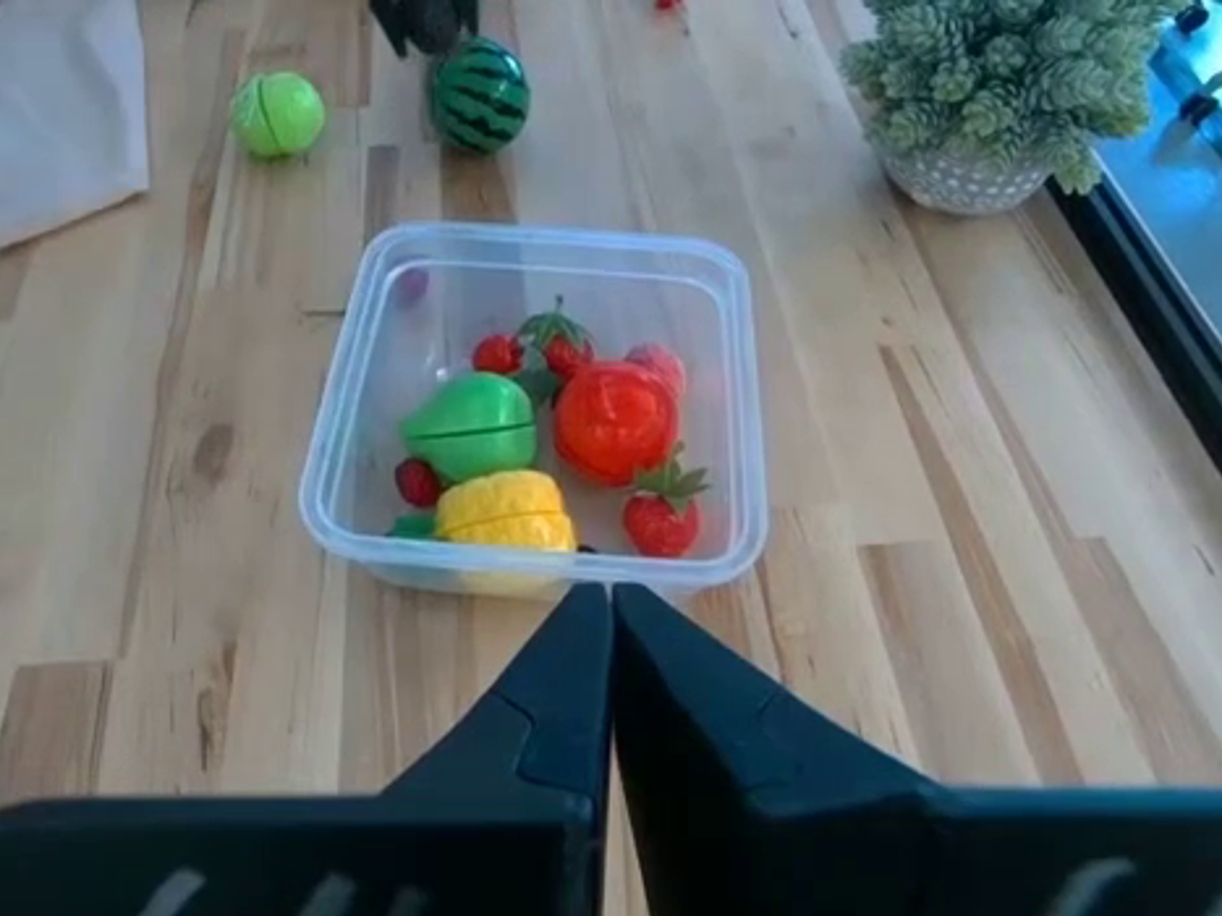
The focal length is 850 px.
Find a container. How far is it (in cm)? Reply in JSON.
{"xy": [453, 278], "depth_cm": 39.7}
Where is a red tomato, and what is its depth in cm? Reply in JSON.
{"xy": [616, 406], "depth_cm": 36.2}
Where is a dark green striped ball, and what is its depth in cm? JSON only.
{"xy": [477, 95], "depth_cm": 47.5}
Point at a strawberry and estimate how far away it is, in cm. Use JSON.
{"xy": [663, 514], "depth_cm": 35.7}
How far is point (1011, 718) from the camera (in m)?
0.331
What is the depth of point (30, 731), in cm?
32.6
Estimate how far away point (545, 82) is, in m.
0.559
